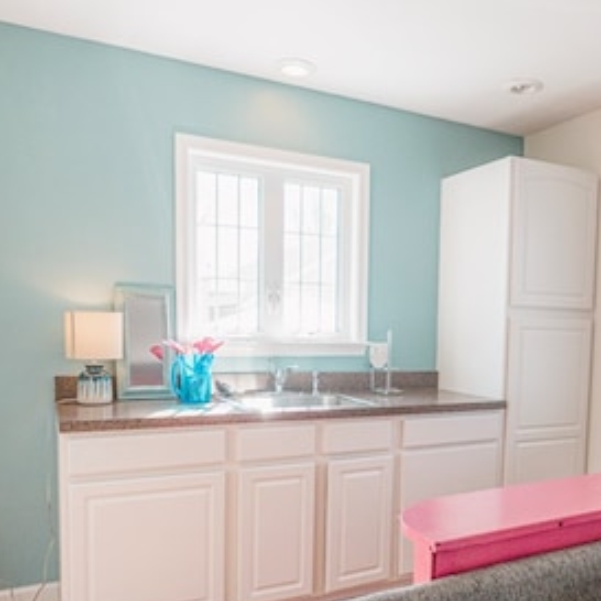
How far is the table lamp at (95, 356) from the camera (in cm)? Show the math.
Edge pixels: (93, 310), (93, 405)
Physical span ≈ 38.0 cm
Span in the image = 405 - 310 = 95 px
Focal length ≈ 640 px
Depth = focal length * physical span / span in the image = 640 * 38.0 / 95 = 256.0 cm
